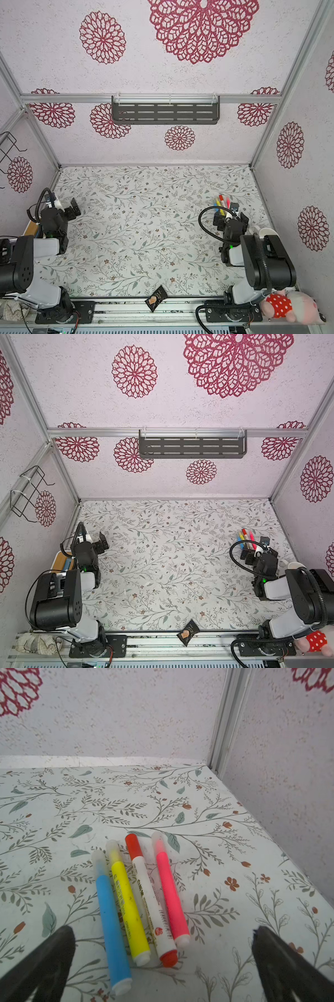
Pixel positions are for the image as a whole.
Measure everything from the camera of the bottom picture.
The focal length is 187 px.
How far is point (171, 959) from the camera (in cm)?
15.1
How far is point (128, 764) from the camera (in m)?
0.46
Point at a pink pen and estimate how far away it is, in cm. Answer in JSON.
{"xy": [170, 896], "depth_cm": 18.8}
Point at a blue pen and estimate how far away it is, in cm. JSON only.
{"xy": [112, 922], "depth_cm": 16.5}
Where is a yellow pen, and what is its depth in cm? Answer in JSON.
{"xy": [128, 902], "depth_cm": 18.0}
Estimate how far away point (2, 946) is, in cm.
15.7
